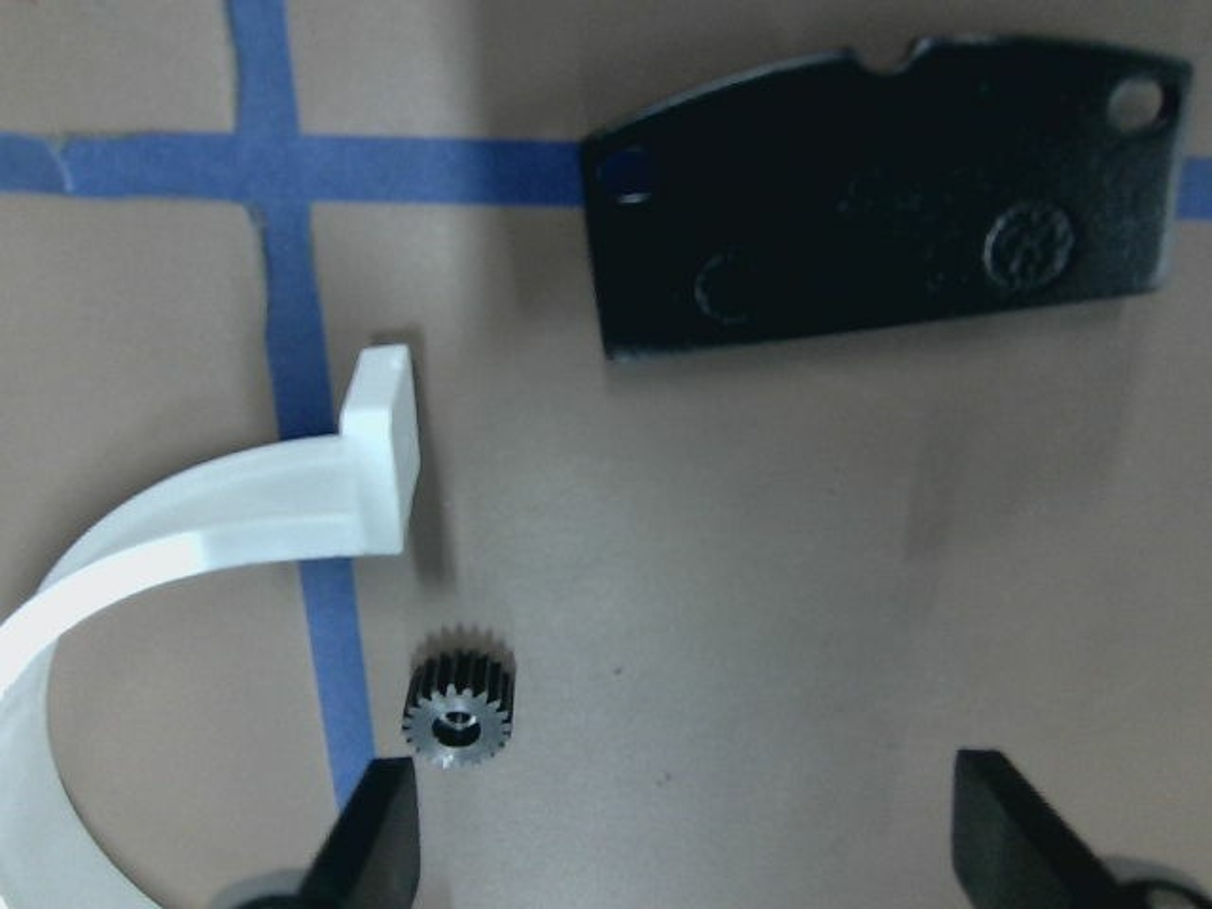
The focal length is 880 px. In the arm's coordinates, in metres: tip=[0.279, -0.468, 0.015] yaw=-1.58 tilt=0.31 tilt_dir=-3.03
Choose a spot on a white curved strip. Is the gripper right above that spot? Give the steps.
White curved strip: pixel (192, 533)
Spot straight below the gripper: (666, 682)
Gap right in the image ≈ -0.076 m
Gap up in the image ≈ 0.054 m
Image right, in the arm's axes = (cos(yaw), sin(yaw)) = (cos(-1.58), sin(-1.58)) = (-0.009, -1.000)
Image up, in the arm's axes = (-sin(yaw), cos(yaw)) = (1.000, -0.009)
Move = gap right × image right + gap up × image up = -0.076 × (-0.009, -1.000) + 0.054 × (1.000, -0.009) = (0.055, 0.076) m
New position = tip + move = (0.279, -0.468) + (0.055, 0.076) = (0.334, -0.392) m
Length of the move = √(0.055² + 0.076²) = 0.094 m
Lined up (within 0.02 m)? 0.094 ≥ 0.02, so no
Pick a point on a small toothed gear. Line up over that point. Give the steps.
Small toothed gear: pixel (457, 699)
Spot straight below the gripper: (666, 682)
Gap right in the image ≈ -0.041 m
Gap up in the image ≈ 0.008 m
Image right, in the arm's axes = (cos(yaw), sin(yaw)) = (cos(-1.58), sin(-1.58)) = (-0.009, -1.000)
Image up, in the arm's axes = (-sin(yaw), cos(yaw)) = (1.000, -0.009)
Move = gap right × image right + gap up × image up = -0.041 × (-0.009, -1.000) + 0.008 × (1.000, -0.009) = (0.008, 0.041) m
New position = tip + move = (0.279, -0.468) + (0.008, 0.041) = (0.287, -0.427) m
Length of the move = √(0.008² + 0.041²) = 0.042 m
Lined up already (within 0.02 m)? 0.042 ≥ 0.02, so no
